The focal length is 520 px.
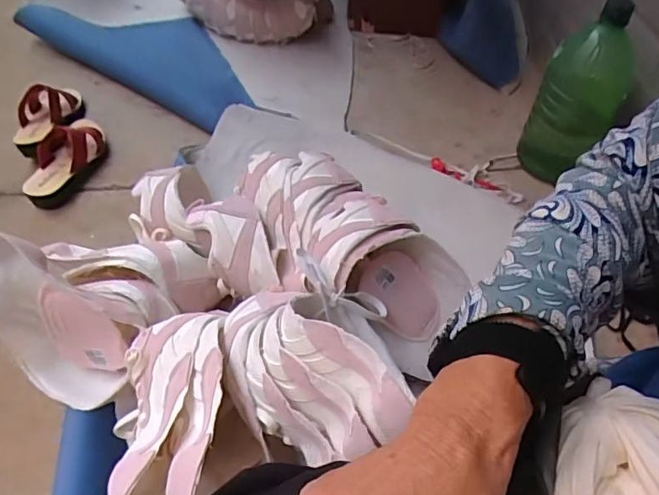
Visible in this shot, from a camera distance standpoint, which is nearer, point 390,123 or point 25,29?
point 390,123

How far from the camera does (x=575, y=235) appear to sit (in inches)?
10.72

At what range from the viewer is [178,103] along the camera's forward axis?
1355 mm

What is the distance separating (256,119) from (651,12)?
0.813m

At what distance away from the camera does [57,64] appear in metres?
1.459

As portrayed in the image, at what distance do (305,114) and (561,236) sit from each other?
105.0 cm

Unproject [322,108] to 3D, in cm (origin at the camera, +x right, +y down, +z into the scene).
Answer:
(-0.7, -32.1, 127.1)

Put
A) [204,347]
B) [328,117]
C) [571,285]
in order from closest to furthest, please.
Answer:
1. [571,285]
2. [204,347]
3. [328,117]

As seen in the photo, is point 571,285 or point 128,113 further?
point 128,113

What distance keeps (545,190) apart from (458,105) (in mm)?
338

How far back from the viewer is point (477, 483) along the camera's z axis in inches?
7.78

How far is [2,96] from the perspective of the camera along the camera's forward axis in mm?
1497

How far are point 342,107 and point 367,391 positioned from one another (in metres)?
0.980

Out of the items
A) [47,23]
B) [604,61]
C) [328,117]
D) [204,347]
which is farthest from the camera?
[47,23]

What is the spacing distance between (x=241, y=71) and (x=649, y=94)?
96.2 cm

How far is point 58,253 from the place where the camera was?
0.701m

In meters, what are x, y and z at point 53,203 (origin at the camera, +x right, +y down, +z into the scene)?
(-0.522, -0.078, 1.096)

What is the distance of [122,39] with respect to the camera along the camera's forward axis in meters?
1.443

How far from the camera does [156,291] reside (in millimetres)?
632

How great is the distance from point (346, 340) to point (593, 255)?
20.6 cm

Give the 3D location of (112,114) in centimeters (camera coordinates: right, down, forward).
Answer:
(-48.9, -30.0, 131.5)

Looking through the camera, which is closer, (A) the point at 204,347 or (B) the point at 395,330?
(A) the point at 204,347

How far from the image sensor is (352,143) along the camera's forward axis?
48.06 inches
